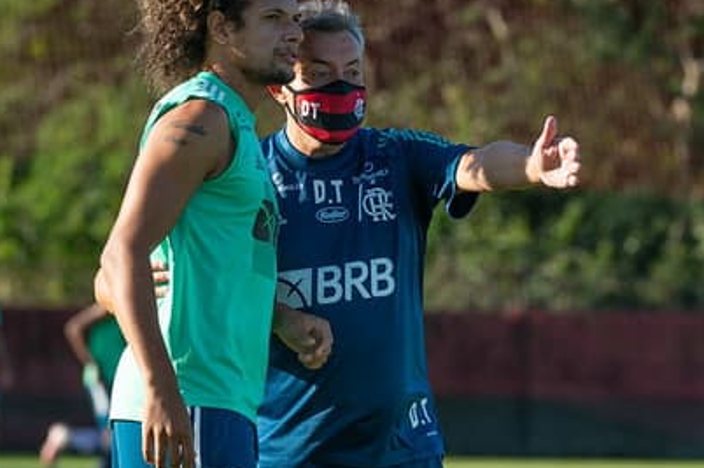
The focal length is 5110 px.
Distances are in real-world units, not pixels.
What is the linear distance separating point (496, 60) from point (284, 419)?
6338 centimetres

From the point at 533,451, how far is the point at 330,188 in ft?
159

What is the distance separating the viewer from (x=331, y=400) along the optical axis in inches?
571

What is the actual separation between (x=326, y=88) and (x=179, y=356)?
2.73 metres

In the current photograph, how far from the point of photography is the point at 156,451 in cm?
1167

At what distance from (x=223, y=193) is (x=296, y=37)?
1.99 feet

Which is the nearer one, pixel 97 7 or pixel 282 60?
pixel 282 60

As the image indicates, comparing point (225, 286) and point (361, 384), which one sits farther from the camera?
point (361, 384)

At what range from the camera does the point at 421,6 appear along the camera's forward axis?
260 feet

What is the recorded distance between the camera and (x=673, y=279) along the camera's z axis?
66092 mm

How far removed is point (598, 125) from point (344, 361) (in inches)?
2415

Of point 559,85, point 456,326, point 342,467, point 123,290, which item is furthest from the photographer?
point 559,85

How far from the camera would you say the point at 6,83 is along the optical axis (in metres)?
78.4

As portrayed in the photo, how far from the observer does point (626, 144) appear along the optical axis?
249 ft

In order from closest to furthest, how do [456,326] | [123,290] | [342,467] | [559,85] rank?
[123,290], [342,467], [456,326], [559,85]

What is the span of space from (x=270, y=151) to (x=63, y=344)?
1905 inches

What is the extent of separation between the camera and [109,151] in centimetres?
7586

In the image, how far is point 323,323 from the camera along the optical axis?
13335mm

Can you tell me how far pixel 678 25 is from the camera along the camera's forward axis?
74.9m

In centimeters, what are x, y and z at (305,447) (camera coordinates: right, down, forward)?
(-13, 60, 1443)

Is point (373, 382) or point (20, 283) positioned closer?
point (373, 382)

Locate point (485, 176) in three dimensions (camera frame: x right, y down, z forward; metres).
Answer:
(0.37, -0.16, 14.28)

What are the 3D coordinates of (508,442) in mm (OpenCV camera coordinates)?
(1943, 2583, 63377)
